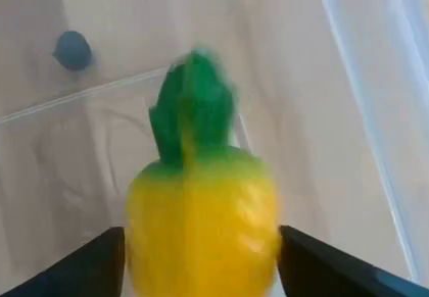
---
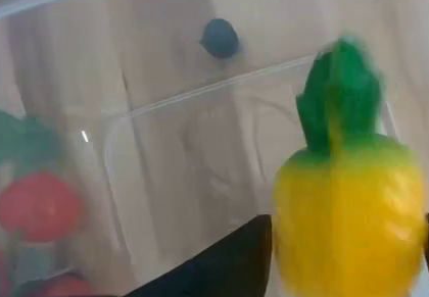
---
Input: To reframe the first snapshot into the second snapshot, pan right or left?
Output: left
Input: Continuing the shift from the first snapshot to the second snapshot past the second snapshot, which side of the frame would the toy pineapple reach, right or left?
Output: right
